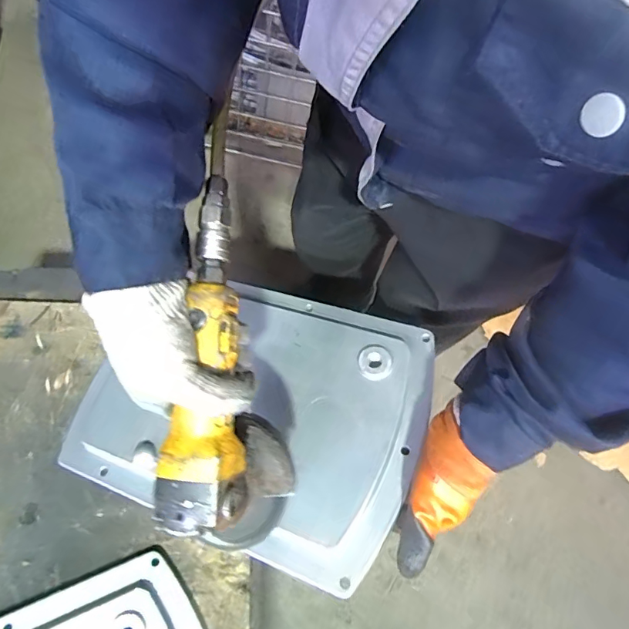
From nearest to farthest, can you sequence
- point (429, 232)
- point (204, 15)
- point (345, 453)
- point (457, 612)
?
point (204, 15)
point (345, 453)
point (429, 232)
point (457, 612)

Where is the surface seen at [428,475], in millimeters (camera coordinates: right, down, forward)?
(96, 134, 402)

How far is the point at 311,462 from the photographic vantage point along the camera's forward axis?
45.7 cm

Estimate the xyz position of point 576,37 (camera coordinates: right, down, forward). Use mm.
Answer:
(82, -87, 150)

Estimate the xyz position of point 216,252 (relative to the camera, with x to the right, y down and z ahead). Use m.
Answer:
(-0.069, -0.043, 0.335)

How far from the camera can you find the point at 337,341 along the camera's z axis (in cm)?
52.9

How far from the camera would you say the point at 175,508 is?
1.002ft

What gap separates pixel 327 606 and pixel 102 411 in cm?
65.2

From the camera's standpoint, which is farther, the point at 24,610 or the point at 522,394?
the point at 24,610

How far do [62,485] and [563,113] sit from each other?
571 mm

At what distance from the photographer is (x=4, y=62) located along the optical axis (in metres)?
1.361

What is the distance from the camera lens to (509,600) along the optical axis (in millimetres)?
960

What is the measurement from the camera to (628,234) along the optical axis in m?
0.265

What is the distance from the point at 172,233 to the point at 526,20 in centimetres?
22.8

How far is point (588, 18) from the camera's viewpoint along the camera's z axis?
0.475 ft

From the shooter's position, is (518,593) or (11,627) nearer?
(11,627)

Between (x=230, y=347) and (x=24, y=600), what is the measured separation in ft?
1.253

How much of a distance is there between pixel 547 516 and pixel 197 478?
1001 millimetres

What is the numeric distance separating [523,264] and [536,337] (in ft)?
0.398

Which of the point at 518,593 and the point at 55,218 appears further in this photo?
the point at 55,218

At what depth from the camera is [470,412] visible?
0.383 metres

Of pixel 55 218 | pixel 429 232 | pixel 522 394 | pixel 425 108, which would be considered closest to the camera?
pixel 425 108

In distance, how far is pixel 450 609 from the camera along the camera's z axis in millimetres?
948
